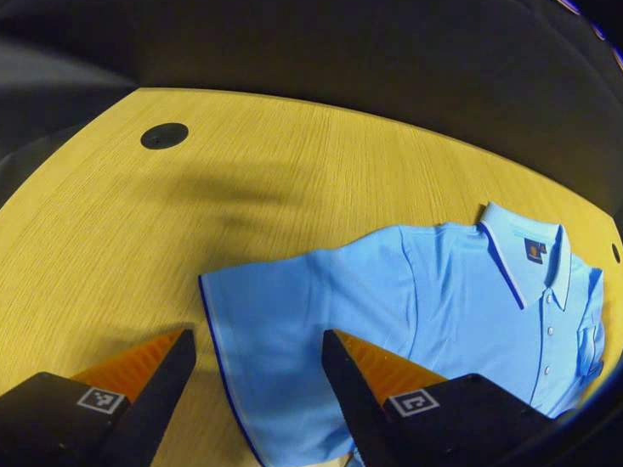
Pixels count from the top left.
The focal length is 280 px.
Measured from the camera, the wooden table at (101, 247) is 15.6cm away.
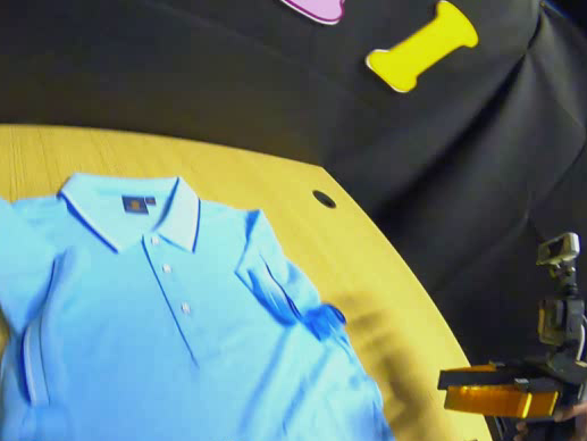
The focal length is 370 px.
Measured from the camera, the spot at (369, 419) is 33.6cm away.
